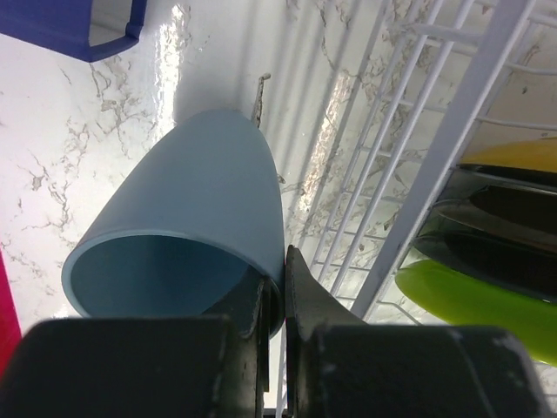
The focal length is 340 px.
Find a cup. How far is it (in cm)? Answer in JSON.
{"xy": [191, 209], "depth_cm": 10.7}
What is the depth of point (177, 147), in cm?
13.7
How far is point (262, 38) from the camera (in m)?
0.18
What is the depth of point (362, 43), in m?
0.18
